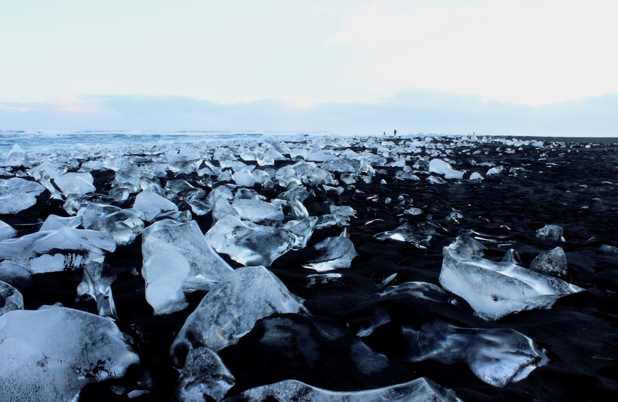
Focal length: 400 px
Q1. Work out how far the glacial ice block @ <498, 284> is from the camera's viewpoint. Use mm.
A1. 1758 millimeters

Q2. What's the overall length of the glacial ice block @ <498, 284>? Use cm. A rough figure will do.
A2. 63 centimeters

